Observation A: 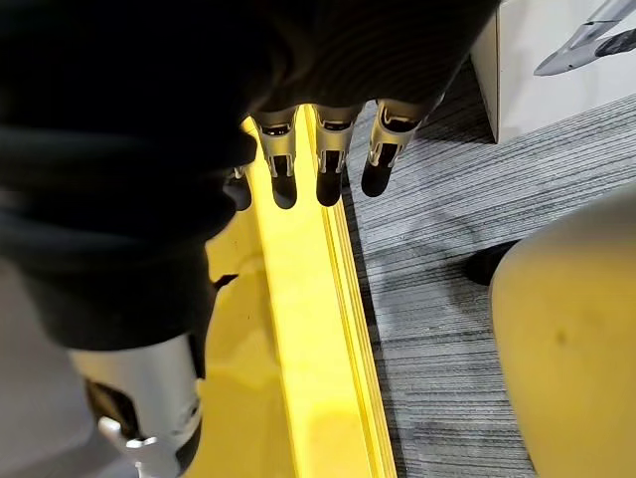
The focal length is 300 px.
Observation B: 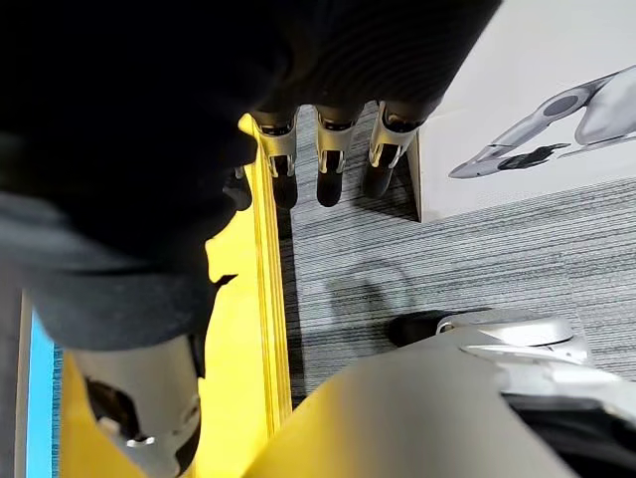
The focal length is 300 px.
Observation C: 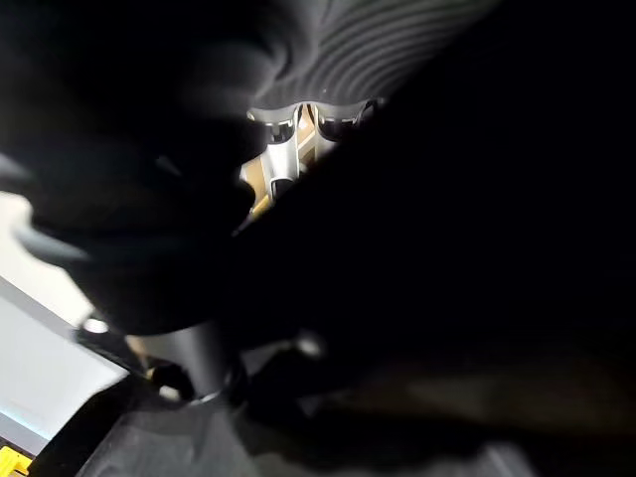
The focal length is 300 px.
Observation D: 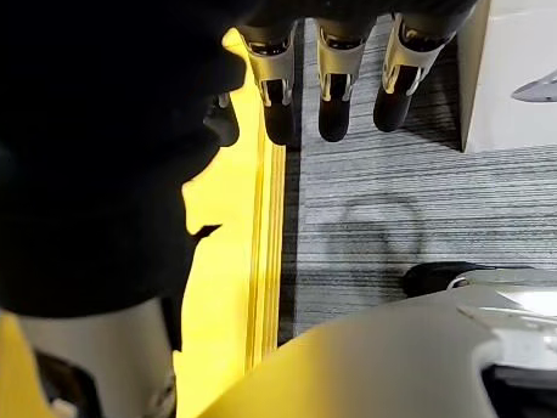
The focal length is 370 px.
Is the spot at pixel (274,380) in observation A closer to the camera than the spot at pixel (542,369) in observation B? no
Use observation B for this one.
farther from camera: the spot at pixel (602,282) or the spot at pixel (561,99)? the spot at pixel (602,282)
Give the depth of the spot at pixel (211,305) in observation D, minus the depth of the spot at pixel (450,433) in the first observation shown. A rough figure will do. -3 in
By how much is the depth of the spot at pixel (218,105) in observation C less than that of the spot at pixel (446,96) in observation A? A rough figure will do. 19 in
